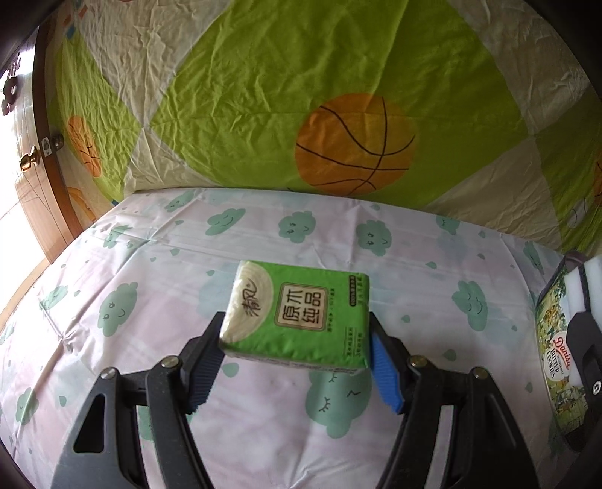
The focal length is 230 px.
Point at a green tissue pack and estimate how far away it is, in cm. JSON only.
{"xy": [293, 316], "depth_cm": 9.8}
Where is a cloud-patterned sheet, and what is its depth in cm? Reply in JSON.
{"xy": [143, 282], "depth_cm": 20.3}
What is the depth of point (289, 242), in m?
0.251
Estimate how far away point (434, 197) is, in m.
0.277
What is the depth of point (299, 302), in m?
0.103
